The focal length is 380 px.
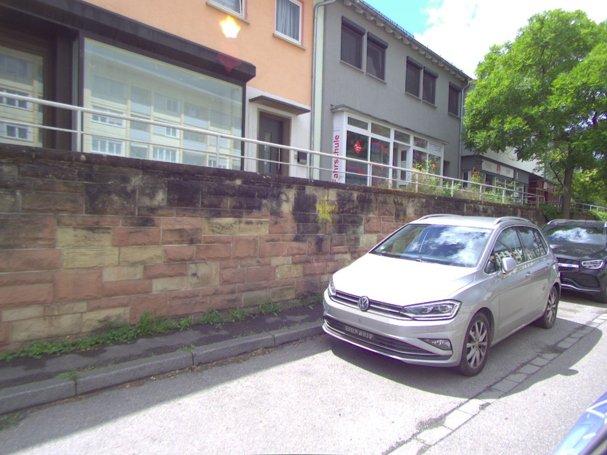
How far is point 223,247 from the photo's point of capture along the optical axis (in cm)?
472

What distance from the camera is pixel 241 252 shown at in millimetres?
4944

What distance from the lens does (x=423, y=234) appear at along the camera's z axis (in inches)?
235

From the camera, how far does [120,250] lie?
3917 mm

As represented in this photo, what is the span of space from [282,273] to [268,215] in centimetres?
85

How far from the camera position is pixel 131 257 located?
399 centimetres

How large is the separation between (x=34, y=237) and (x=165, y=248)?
1242 mm

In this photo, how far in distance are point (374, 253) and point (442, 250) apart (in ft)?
5.27

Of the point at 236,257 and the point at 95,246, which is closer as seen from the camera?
the point at 95,246

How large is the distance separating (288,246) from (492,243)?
2624 millimetres

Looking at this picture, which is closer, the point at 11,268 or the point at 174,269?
the point at 11,268

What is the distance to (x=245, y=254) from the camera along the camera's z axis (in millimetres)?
4976

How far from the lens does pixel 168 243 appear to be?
14.0 feet

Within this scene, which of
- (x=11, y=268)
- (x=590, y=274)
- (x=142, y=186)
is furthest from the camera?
(x=590, y=274)

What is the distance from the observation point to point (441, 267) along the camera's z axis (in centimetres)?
408

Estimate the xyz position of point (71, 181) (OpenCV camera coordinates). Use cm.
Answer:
(-224, -43, 359)

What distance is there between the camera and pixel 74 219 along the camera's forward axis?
363 centimetres

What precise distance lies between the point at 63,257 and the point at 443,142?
15.3 metres

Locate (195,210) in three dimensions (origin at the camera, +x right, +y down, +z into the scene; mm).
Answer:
(-1294, -198, 4489)

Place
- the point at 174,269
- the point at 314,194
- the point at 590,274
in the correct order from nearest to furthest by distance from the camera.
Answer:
1. the point at 174,269
2. the point at 314,194
3. the point at 590,274

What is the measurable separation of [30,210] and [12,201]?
0.15m

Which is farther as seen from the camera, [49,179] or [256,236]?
[256,236]

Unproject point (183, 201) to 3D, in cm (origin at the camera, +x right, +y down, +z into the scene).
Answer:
(-139, -29, 434)
